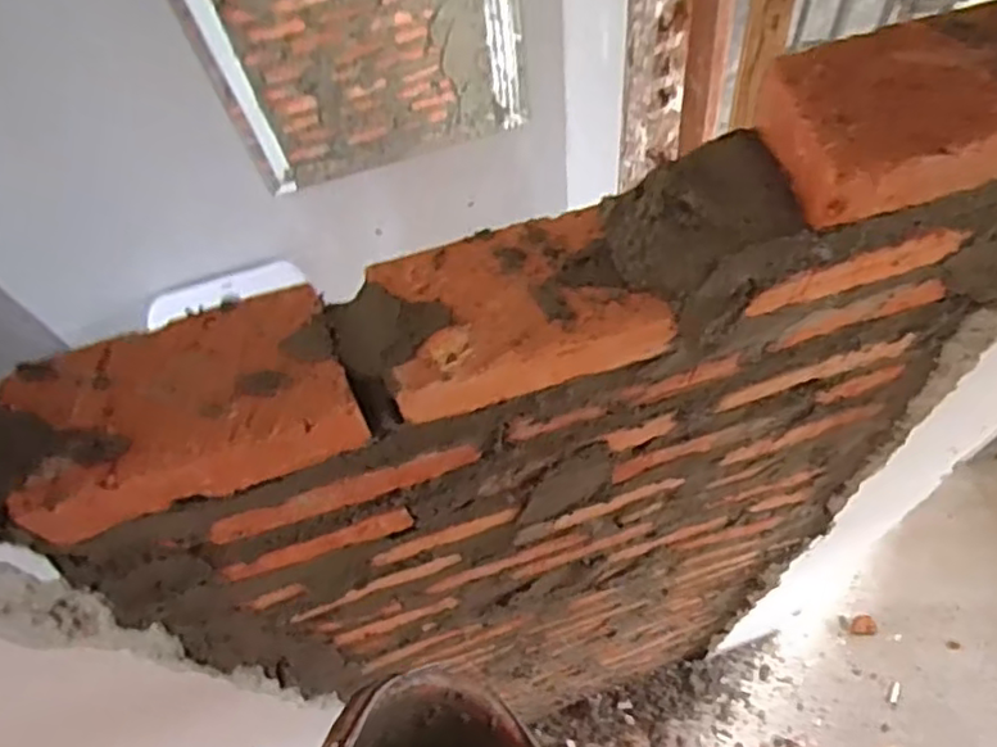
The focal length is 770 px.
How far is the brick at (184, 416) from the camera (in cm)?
45.7
